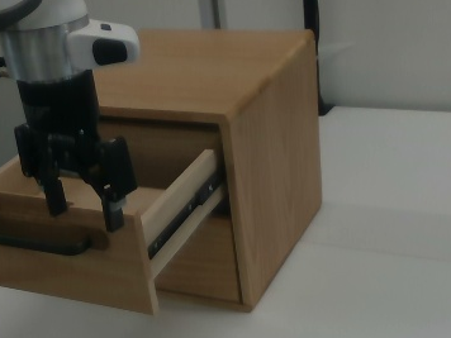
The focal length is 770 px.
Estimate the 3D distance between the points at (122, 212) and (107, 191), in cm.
3.1
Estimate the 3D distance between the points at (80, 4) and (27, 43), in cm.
6.4
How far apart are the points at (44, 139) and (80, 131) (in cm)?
6.2
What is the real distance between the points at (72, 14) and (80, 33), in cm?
1.8
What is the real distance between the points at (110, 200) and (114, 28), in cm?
17.0
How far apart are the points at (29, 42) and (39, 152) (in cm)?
16.6
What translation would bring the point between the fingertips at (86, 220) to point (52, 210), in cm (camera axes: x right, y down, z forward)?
-4.0, -1.2, 1.4
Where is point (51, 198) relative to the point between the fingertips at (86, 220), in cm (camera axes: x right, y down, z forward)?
-4.1, -2.6, 0.8
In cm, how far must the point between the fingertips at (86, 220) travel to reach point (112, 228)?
4.9
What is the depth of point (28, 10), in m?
0.672
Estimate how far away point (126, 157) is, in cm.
77.2
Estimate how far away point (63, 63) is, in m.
0.720
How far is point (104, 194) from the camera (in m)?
0.786
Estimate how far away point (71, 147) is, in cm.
78.4
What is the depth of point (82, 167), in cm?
78.2
